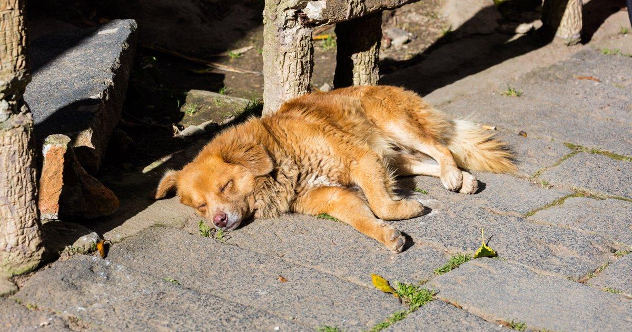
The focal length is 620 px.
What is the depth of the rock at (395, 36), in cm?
876.6
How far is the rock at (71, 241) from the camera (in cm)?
389.5
